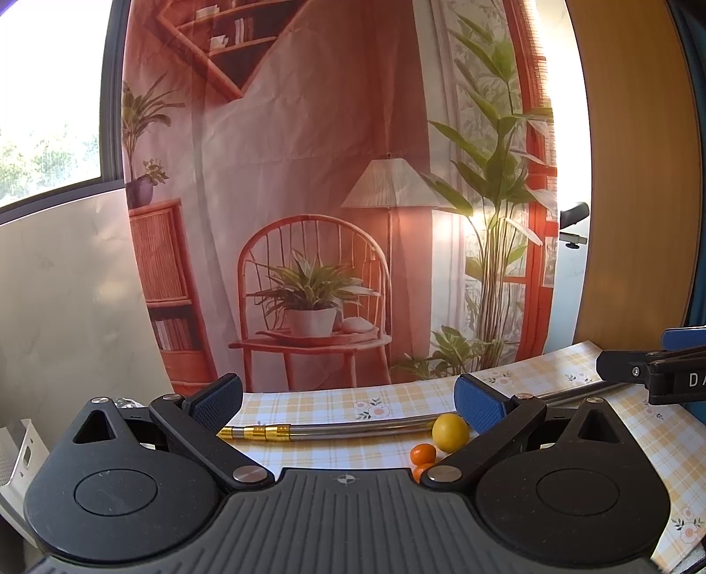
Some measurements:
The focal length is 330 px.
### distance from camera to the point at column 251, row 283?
34.2 inches.

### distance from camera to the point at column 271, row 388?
38.8 inches.

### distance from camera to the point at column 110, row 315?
38.5 inches.

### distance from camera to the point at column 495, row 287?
33.5 inches.

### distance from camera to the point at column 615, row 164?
20.8 inches.

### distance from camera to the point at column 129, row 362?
41.3 inches.

